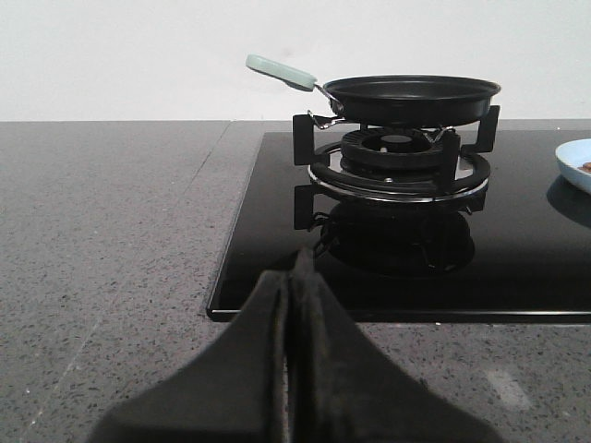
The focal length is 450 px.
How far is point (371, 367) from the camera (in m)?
0.074
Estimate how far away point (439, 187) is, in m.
0.391
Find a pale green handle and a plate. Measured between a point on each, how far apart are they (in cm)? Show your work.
Pale green handle: pixel (296, 78), depth ≈ 39.5 cm
Plate: pixel (573, 152), depth ≈ 46.6 cm
Offset in the image plane ≈ 28.8 cm
Depth offset = 46.6 − 39.5 = 7.1 cm
Straight-line distance = √(offset in the image plane² + depth offset²) = √(28.8² + 7.1²) = 29.7 cm
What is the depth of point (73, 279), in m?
0.293
